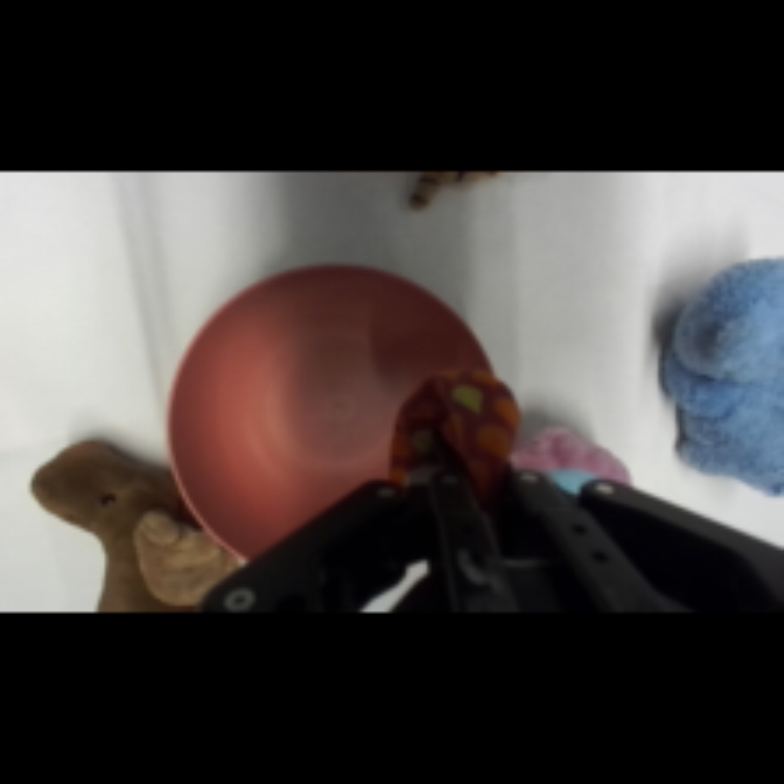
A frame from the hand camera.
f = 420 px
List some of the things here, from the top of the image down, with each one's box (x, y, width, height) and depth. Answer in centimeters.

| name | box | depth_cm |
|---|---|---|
| blue plush toy | [662, 259, 122, 238] | 23.4 |
| red bowl | [168, 266, 322, 294] | 27.1 |
| pink plush toy | [511, 427, 119, 63] | 24.6 |
| brown plush toy | [32, 441, 206, 171] | 23.5 |

